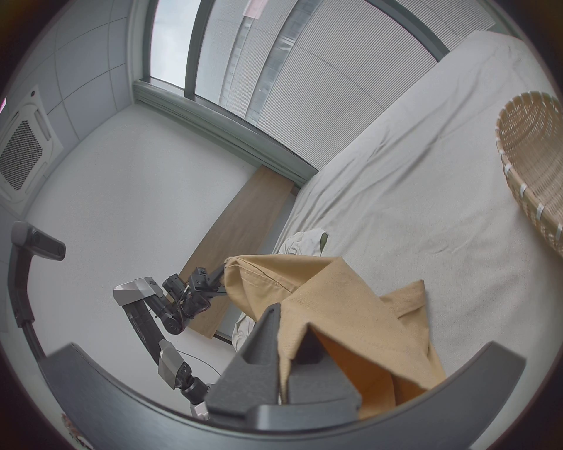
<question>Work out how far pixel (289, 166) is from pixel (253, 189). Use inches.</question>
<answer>15.6in.</answer>
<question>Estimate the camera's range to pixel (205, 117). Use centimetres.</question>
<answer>116.0cm.</answer>
